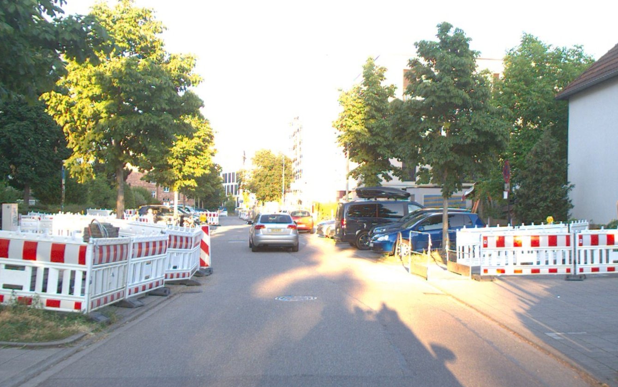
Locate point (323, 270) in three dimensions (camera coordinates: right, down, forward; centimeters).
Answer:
(38, 194, 1976)

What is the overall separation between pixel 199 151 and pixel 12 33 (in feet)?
118

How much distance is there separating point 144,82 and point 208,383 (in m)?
14.9

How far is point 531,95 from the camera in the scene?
3135 centimetres

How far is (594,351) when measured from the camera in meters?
8.47

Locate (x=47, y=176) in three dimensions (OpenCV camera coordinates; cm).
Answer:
(-1447, -87, 4184)

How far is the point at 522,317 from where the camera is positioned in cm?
1132

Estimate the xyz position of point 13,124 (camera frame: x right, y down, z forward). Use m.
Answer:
(-15.69, -3.47, 40.30)

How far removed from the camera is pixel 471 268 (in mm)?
19093

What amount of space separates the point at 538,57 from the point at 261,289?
70.6 ft

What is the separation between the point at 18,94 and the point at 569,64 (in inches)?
1012

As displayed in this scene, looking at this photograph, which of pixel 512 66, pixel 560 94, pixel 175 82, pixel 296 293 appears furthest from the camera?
pixel 512 66

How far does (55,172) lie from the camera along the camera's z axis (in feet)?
138

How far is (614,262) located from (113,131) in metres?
15.2

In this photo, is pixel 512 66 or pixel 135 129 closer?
pixel 135 129

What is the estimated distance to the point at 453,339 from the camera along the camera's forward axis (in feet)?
30.4

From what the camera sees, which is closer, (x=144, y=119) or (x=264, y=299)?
(x=264, y=299)

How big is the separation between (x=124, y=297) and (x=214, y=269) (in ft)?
25.3

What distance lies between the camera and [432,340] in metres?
9.13

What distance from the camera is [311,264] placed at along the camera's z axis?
71.2 ft

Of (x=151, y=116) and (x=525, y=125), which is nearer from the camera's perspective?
(x=151, y=116)

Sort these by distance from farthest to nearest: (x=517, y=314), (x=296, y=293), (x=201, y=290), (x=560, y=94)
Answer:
(x=560, y=94) > (x=201, y=290) > (x=296, y=293) > (x=517, y=314)

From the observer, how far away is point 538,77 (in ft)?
103
